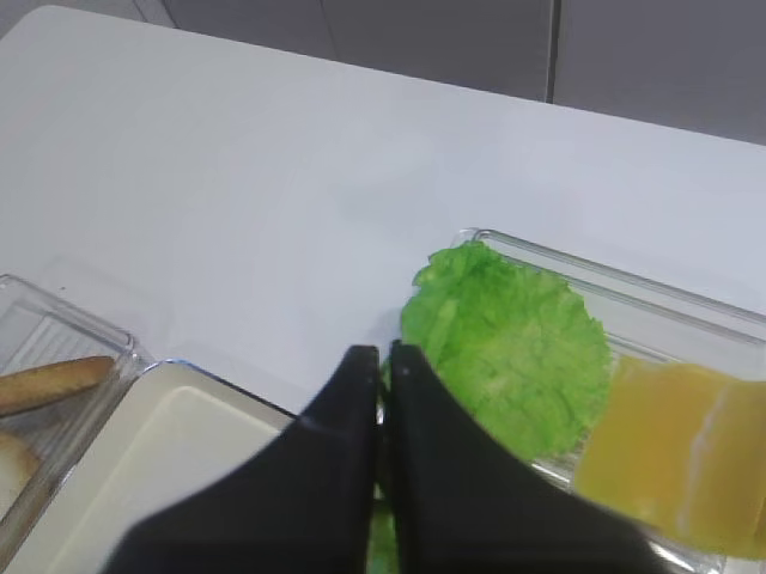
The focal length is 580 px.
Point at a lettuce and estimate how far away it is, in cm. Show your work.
Location: (511, 341)
Edge pixels: (430, 260), (593, 424)
Size in the image = √((593 − 430)² + (424 − 260)²) = 231 px
Physical size ≈ 12.9 cm
Distance from the camera = focal length × physical size / size in the image = 580 × 12.9 / 231 = 32.4 cm
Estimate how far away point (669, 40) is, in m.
0.69
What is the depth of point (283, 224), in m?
0.47
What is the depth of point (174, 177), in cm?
51.3
